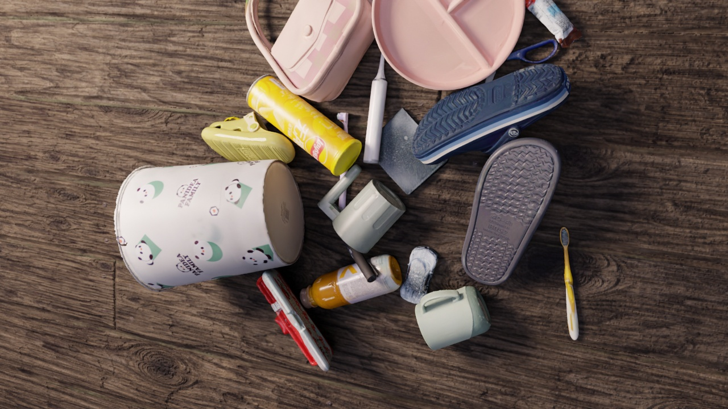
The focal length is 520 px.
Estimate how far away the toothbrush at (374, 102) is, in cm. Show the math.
Opposite edges: (383, 55), (370, 163)
Actual span across the line of sight ≈ 18.3 cm
Span in the image = √((383 - 370)² + (163 - 55)²) = 109 px
Distance = focal length × actual span / span in the image = 520 × 18.3 / 109 = 87.3 cm
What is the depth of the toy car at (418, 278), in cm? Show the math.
Opposite edges: (427, 246), (409, 302)
Actual span across the line of sight ≈ 10.3 cm
Span in the image = √((427 - 409)² + (302 - 246)²) = 59 px
Distance = focal length × actual span / span in the image = 520 × 10.3 / 59 = 90.8 cm
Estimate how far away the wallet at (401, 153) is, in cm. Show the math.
Opposite edges: (383, 127), (428, 178)
Actual span across the line of sight ≈ 11.7 cm
Span in the image = √((428 - 383)² + (178 - 127)²) = 68 px
Distance = focal length × actual span / span in the image = 520 × 11.7 / 68 = 89.5 cm
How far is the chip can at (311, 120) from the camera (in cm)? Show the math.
Opposite edges: (251, 85), (354, 163)
Actual span across the line of sight ≈ 22.3 cm
Span in the image = √((354 - 251)² + (163 - 85)²) = 129 px
Distance = focal length × actual span / span in the image = 520 × 22.3 / 129 = 89.9 cm
